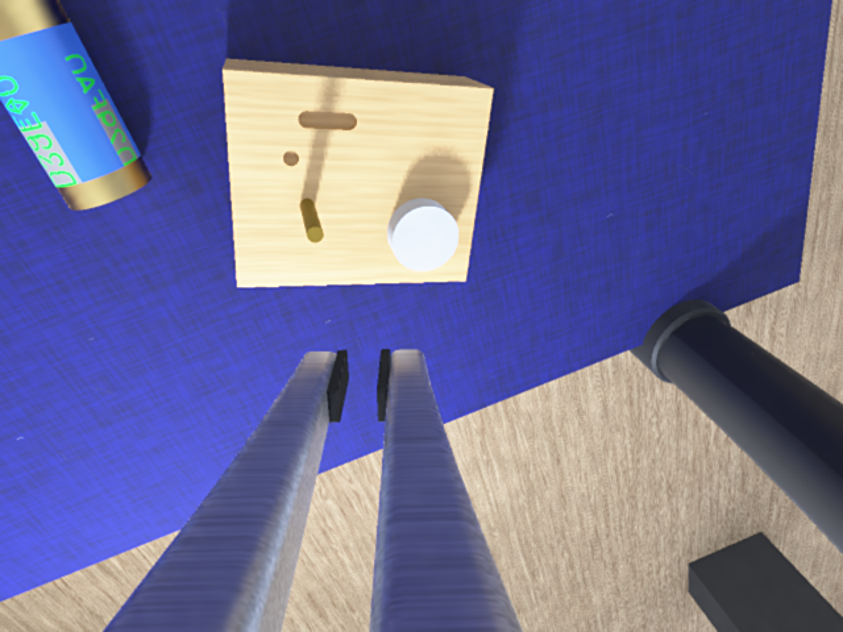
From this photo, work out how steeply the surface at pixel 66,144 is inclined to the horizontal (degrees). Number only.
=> 1
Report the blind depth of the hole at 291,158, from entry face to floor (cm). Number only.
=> 0.4
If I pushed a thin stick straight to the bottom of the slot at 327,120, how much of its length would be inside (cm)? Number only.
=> 0.6
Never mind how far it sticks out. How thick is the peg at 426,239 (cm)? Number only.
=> 4.5
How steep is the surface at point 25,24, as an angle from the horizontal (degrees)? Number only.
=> 28
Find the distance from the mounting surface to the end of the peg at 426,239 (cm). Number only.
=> 1.7
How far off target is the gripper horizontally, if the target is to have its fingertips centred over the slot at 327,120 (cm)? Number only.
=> 2.4
